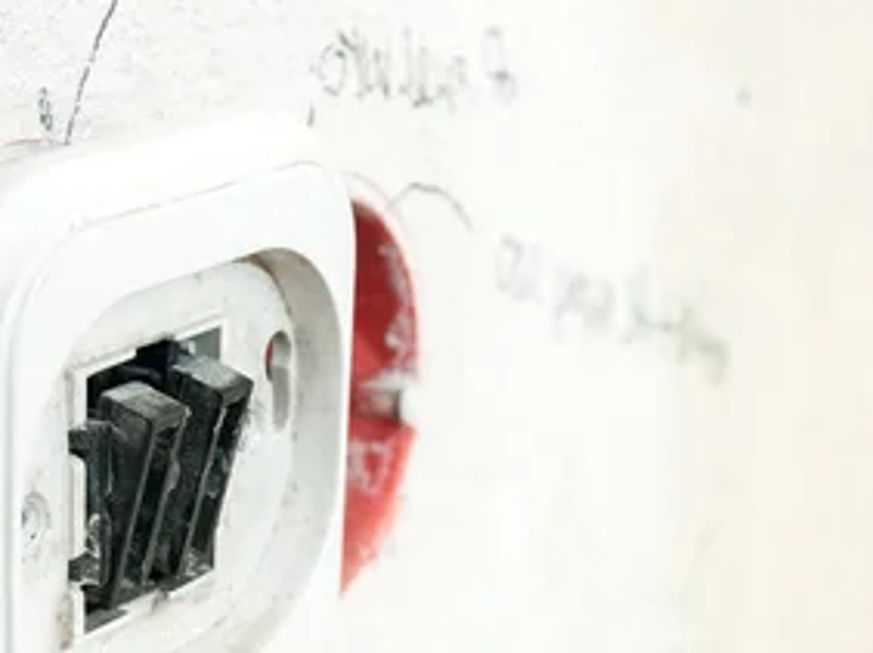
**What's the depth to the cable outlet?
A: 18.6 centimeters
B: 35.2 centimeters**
B: 35.2 centimeters

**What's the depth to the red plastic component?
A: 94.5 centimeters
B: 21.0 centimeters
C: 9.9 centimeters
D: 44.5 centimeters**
D: 44.5 centimeters

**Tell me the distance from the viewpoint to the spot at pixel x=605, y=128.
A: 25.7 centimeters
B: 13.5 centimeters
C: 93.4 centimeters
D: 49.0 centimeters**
D: 49.0 centimeters

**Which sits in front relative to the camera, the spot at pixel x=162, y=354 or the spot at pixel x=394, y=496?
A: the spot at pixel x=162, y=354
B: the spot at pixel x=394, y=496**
A: the spot at pixel x=162, y=354

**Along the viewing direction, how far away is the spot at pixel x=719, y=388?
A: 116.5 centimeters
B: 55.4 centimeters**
B: 55.4 centimeters

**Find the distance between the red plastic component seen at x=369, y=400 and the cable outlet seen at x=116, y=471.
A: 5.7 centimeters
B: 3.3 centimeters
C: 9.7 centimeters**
C: 9.7 centimeters

